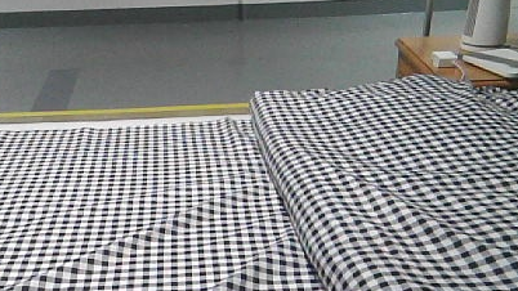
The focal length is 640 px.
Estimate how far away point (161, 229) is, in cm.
105.6
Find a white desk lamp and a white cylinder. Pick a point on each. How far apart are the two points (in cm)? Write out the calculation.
White desk lamp: at (510, 63), depth ~ 177.5 cm
White cylinder: at (490, 3), depth ~ 187.9 cm
Difference in the image plane ~ 20.6 cm
Depth difference = 187.9 - 177.5 = 10.4 cm
Distance = sqrt(difference in the image plane**2 + depth difference**2) = sqrt(20.6**2 + 10.4**2) = 23.1 cm
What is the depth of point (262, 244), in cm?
101.3
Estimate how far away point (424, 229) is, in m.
0.872
